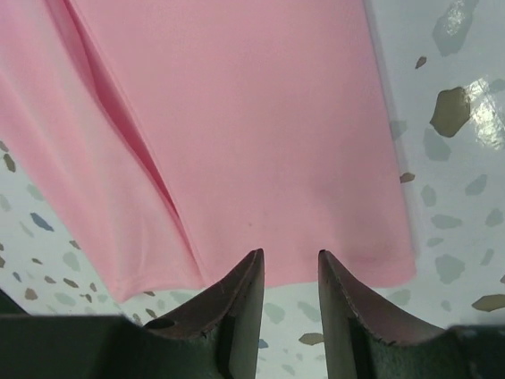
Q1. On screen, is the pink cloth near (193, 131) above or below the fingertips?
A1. The pink cloth near (193, 131) appears above the fingertips in the picture.

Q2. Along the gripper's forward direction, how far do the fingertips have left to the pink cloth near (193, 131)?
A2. About 0.073 meters along the axis.

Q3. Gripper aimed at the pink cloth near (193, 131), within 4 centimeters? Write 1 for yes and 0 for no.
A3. 0

